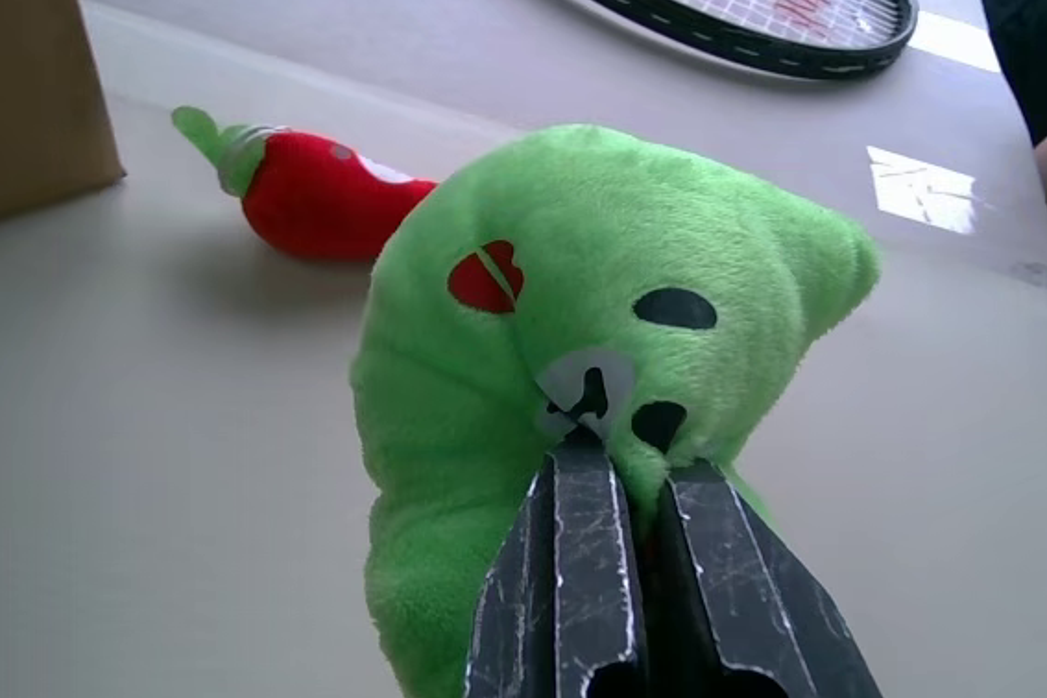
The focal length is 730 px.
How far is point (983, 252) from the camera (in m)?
0.41
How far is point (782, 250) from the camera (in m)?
0.10
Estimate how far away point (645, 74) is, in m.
0.41
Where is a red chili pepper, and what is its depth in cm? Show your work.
Pixel: (316, 200)
Edges: (267, 241), (310, 135)
Apparent size = sqrt((310 - 267)**2 + (241 - 135)**2) = 114 px
True size ~ 4.1 cm
Depth = focal length * true size / apparent size = 730 * 4.1 / 114 = 26.3 cm
